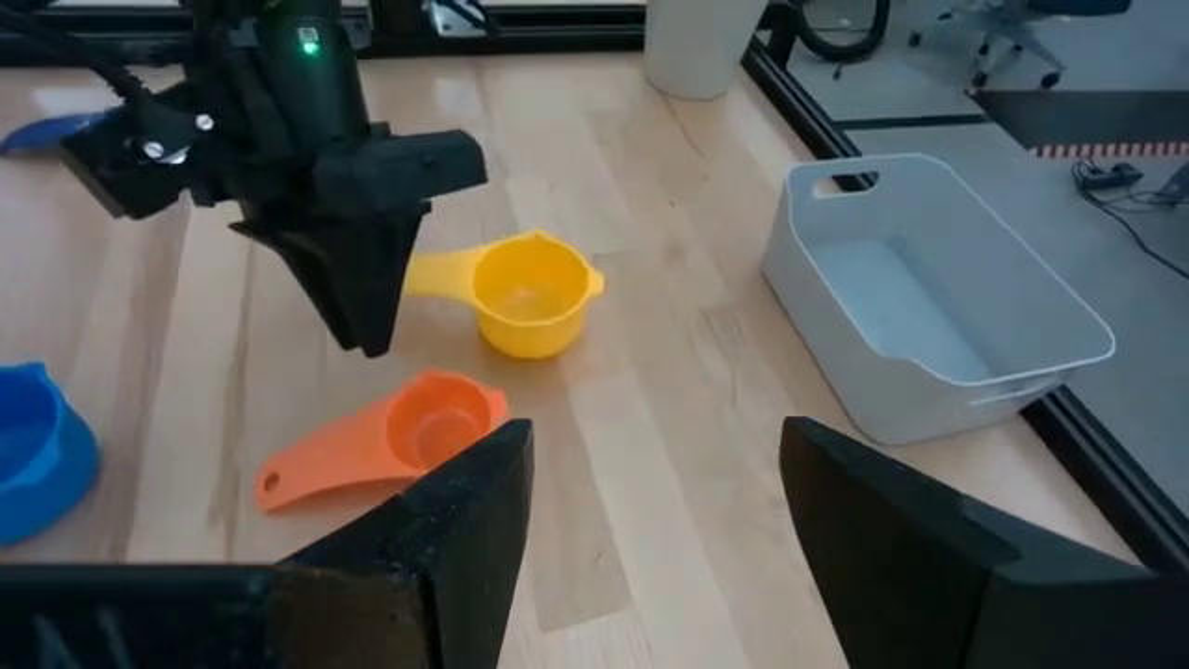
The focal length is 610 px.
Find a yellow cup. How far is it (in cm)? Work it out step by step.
Position in the image: (522, 277)
Edge pixels: (456, 251), (582, 326)
Size in pixels = sqrt((582 - 456)**2 + (326 - 251)**2) = 147 px
Physical size ~ 9.2 cm
Depth = focal length * physical size / size in pixels = 610 * 9.2 / 147 = 38.2 cm
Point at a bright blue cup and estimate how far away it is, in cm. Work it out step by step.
Position in the image: (39, 502)
Edge pixels: (49, 378), (49, 526)
Size in pixels = 526 - 378 = 148 px
Physical size ~ 7.2 cm
Depth = focal length * physical size / size in pixels = 610 * 7.2 / 148 = 29.7 cm
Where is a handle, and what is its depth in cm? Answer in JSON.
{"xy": [439, 275], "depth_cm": 37.0}
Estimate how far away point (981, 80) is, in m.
2.731
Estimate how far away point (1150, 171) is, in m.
2.393
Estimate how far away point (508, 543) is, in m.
0.087
